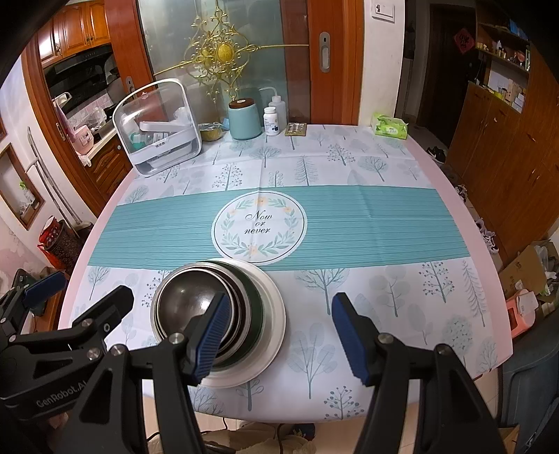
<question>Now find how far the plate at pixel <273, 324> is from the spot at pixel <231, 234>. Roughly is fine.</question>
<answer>0.21m</answer>
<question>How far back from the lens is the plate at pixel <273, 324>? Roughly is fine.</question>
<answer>0.31m</answer>
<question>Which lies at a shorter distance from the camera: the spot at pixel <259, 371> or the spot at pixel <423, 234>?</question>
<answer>The spot at pixel <259, 371></answer>
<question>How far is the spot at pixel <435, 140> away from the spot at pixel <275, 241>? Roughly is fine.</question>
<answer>3.03m</answer>
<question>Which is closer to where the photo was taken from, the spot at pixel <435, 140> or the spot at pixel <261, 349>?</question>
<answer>The spot at pixel <261, 349></answer>
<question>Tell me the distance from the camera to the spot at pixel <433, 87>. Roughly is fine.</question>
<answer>1.79m</answer>
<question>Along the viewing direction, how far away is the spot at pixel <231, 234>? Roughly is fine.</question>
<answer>0.44m</answer>
